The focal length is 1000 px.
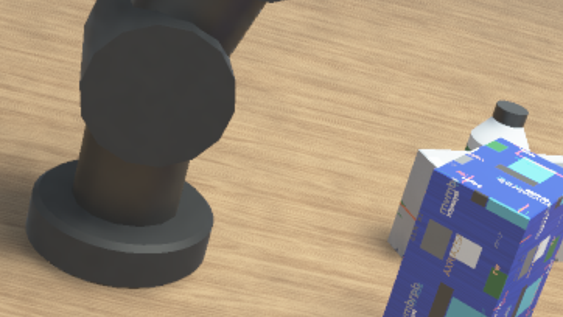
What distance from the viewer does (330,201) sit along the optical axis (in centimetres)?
88.4

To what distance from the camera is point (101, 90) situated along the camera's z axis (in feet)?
2.072

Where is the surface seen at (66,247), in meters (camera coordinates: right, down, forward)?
(-0.142, 0.059, 0.680)

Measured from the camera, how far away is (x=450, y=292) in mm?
605

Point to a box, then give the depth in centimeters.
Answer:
(470,282), 59.5 centimeters

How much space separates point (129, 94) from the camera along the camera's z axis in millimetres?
635

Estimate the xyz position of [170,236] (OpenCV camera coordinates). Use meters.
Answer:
(-0.075, 0.053, 0.697)

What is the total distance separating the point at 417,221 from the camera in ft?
1.993

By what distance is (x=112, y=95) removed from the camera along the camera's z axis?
0.634 metres

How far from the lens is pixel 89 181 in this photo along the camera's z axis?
693 mm

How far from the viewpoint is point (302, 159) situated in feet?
3.109
